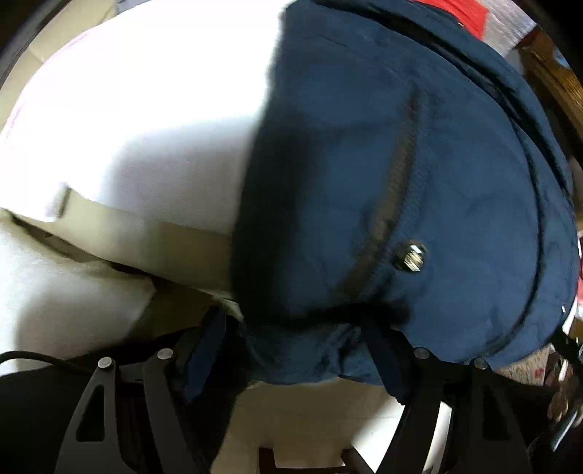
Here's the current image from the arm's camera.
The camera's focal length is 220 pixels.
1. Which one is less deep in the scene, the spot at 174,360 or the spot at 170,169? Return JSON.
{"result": "spot at 174,360"}
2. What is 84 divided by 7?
84 divided by 7 is 12.
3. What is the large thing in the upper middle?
a dark blue fabric item
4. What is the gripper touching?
It seems to be touching the lower edge of the navy fabric.
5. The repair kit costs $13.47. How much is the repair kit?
The repair kit costs $13.47.
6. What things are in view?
navy fabric item, black gripper, white surface, patterned fabric
